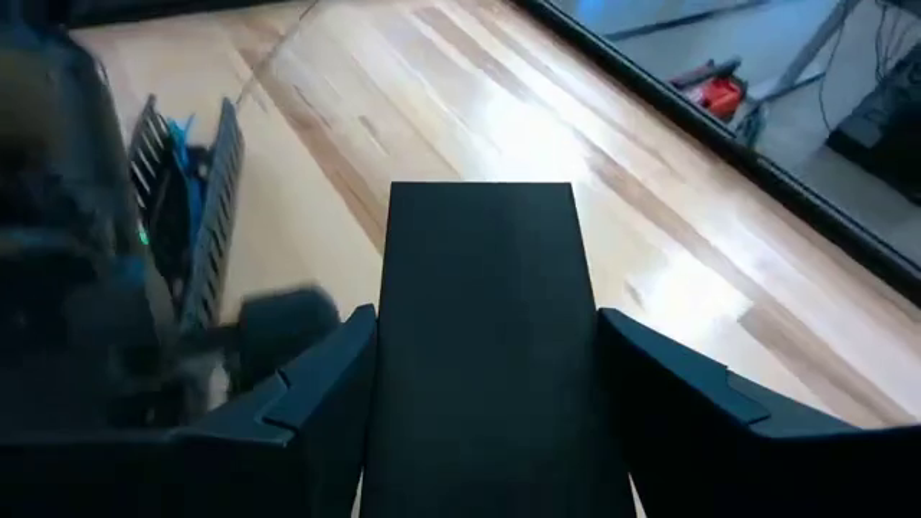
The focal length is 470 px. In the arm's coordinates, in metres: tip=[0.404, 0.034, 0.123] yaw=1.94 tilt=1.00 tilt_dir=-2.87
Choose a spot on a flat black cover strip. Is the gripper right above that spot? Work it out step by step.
Flat black cover strip: at (482, 331)
Going straight down, the gripper lands at: (506, 336)
Offset right in the image: about -0.008 m
Offset up in the image: about -0.006 m
Image right, in the arm's axes = (cos(yaw), sin(yaw)) = (cos(1.94), sin(1.94)) = (-0.361, 0.933)
Image up, in the arm's axes = (-sin(yaw), cos(yaw)) = (-0.933, -0.361)
Move = offset right * image right + offset up * image up = -0.008 * (-0.361, 0.933) + (-0.006) * (-0.933, -0.361) = (0.008, -0.005) m
New position = tip + move = (0.404, 0.034) + (0.008, -0.005) = (0.412, 0.029) m
Distance to move = sqrt(0.008^2 + (-0.005)^2) = 0.009 m
Lined up (within 0.02 m)? 0.009 < 0.02, so yes
